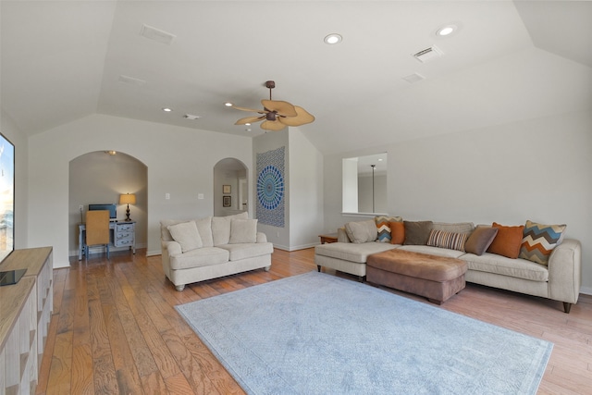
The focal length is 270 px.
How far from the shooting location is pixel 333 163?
6.43m

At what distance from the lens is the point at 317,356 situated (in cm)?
205

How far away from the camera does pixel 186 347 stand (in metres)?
2.23

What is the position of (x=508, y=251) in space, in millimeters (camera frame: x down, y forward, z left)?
(659, 3369, -2607)

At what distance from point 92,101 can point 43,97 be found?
107 cm

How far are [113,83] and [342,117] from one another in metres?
3.63

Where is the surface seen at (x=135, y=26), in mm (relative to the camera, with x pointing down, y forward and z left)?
(-1523, 2441, 1428)

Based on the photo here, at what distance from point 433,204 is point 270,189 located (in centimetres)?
348

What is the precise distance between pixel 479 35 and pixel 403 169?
8.86 feet

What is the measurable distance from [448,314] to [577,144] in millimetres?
2716

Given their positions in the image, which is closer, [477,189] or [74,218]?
[477,189]

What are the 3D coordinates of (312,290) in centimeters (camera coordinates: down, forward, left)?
(118, 350, -21)

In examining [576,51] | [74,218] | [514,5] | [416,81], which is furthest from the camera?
[74,218]

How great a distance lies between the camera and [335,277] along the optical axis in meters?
4.01

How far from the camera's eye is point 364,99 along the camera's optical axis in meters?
4.38

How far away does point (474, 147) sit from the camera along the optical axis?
4.20m

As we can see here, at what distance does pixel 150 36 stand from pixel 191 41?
364 mm

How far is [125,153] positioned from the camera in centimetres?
530

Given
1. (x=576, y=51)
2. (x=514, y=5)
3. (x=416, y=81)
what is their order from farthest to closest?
(x=416, y=81)
(x=576, y=51)
(x=514, y=5)

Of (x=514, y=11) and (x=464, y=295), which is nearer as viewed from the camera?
(x=514, y=11)

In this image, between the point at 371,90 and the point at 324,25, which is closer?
the point at 324,25

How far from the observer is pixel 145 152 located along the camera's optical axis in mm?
5520

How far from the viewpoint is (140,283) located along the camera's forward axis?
3.83 meters
